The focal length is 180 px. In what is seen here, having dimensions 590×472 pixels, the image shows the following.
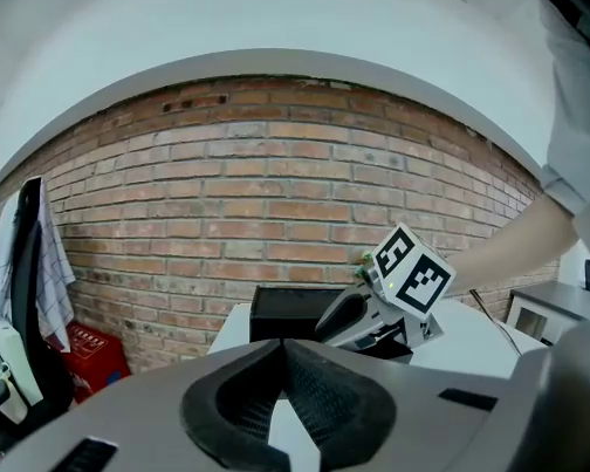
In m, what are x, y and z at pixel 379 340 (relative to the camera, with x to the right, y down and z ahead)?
(0.114, 0.134, 0.198)

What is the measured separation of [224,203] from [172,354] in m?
0.577

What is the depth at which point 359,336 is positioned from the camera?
194 millimetres

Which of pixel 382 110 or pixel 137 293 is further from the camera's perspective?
pixel 382 110

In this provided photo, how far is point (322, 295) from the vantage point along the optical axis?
1.318ft

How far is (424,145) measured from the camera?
0.533 m

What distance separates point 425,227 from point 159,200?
86.7cm

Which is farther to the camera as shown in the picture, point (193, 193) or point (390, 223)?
point (390, 223)

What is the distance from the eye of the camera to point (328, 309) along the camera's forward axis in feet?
0.917

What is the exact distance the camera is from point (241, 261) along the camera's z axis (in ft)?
1.597

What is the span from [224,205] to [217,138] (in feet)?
0.679

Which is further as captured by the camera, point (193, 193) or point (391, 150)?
point (391, 150)

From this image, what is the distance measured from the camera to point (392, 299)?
0.542ft

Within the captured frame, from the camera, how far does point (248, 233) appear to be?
19.12 inches

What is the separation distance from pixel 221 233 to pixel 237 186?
140 millimetres

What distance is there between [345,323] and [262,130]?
532 millimetres

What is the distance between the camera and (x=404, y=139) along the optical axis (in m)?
0.524

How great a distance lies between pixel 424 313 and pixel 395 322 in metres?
0.035

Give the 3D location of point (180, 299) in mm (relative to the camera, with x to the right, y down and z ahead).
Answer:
(-361, 196, 470)

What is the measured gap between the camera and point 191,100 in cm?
45.2

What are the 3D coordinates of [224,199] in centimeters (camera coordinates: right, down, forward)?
(-19.9, -10.6, 47.7)
